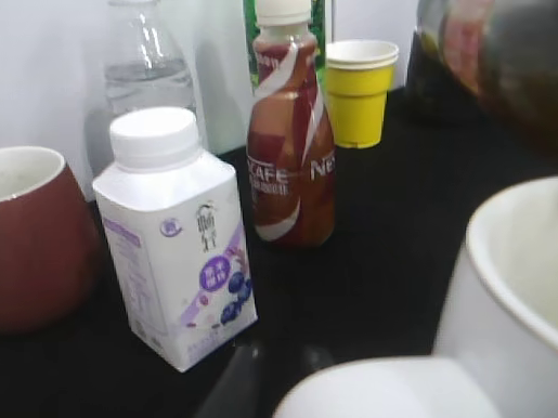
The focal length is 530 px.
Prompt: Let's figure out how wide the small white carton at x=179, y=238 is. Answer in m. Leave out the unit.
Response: 0.067

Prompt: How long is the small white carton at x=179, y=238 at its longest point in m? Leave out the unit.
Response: 0.125

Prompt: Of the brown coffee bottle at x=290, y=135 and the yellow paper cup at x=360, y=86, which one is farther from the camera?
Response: yellow paper cup

